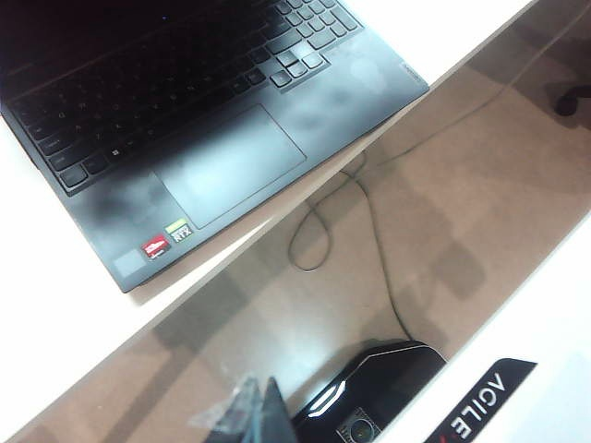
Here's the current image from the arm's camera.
**Please tell me whether the spot at pixel column 304, row 352 or the spot at pixel column 563, row 92 is farther from the camera.**
The spot at pixel column 563, row 92.

**Please tell me whether the spot at pixel column 502, row 111 or the spot at pixel column 33, row 63 is farther from the camera.**
The spot at pixel column 502, row 111.

**Please tell me whether the spot at pixel column 561, row 209 or the spot at pixel column 26, row 312 is farther from the camera.**
The spot at pixel column 561, row 209.

**Give me the depth of the spot at pixel column 325, row 214. I need it in centimetres. Roughly is fine.**
121 centimeters.

